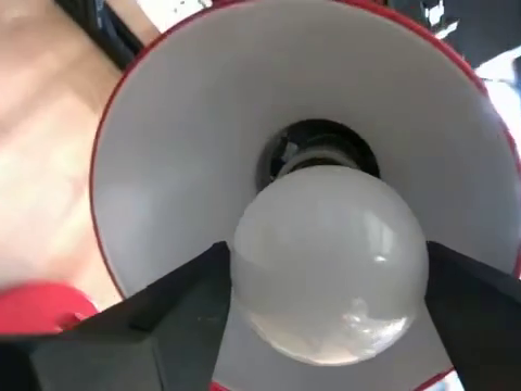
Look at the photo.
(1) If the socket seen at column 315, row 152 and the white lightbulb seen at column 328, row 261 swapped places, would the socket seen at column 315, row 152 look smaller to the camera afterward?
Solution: No
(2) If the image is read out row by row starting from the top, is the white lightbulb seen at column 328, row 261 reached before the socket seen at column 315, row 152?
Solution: No
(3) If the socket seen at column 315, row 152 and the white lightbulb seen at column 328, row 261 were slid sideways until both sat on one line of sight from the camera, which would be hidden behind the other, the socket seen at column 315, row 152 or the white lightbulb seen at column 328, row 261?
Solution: The socket
